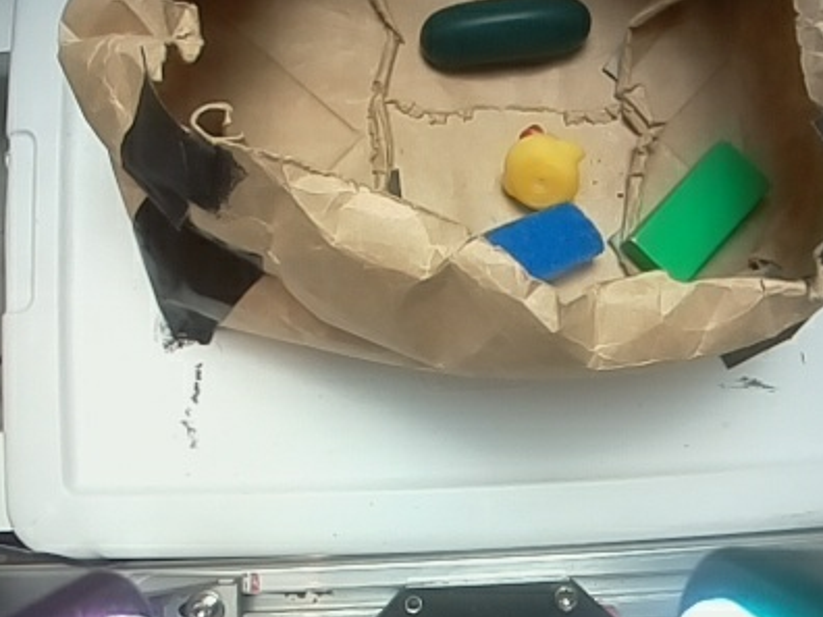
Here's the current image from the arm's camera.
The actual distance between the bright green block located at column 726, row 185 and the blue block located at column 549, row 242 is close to 3.1 inches.
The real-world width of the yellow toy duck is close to 1.3 inches.
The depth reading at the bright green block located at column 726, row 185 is 11.1 inches.
